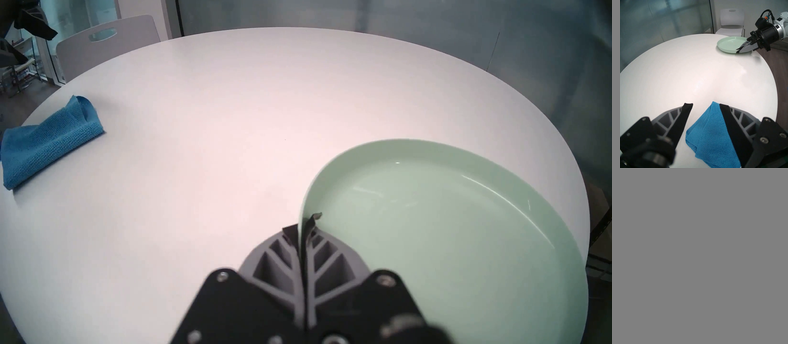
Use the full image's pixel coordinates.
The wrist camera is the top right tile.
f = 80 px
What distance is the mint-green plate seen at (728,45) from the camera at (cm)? 43 centimeters
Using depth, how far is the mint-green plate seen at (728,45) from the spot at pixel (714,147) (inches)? 18 inches
